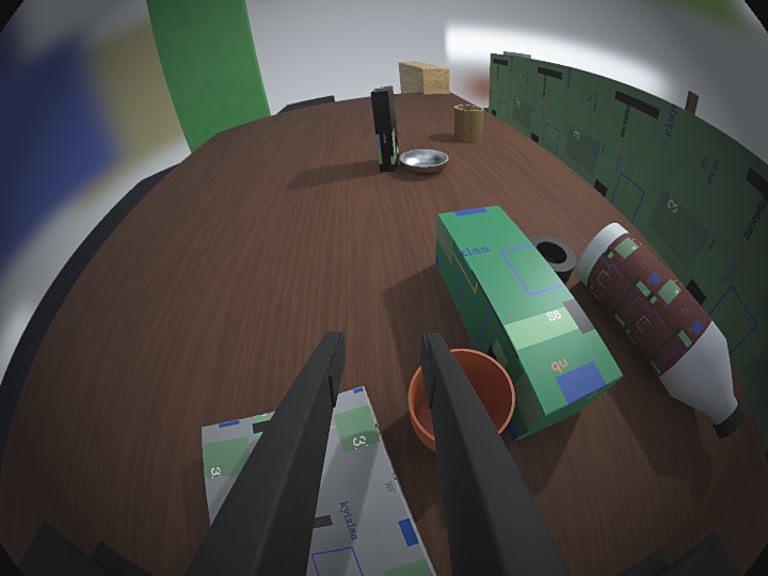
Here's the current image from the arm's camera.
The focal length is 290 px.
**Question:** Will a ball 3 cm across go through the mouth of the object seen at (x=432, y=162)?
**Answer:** yes

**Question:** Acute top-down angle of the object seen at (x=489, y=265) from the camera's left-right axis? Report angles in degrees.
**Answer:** 79

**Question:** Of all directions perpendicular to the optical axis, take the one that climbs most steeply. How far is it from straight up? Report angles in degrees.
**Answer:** 47

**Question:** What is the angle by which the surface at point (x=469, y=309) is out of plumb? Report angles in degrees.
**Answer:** 0

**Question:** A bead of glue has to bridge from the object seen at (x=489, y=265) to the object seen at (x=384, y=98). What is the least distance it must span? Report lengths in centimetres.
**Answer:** 22

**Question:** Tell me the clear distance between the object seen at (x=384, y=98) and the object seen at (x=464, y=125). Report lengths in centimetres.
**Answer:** 15

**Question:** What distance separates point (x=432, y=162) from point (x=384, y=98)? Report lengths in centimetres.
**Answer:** 13

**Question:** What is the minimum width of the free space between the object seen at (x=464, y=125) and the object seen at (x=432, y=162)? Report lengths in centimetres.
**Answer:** 12

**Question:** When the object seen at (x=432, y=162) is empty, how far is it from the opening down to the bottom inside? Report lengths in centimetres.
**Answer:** 2

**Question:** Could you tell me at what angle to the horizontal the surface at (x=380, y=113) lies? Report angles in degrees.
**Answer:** 90

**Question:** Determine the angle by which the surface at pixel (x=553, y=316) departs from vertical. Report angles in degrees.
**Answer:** 90

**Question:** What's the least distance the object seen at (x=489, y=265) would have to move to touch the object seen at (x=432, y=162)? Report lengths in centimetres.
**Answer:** 17

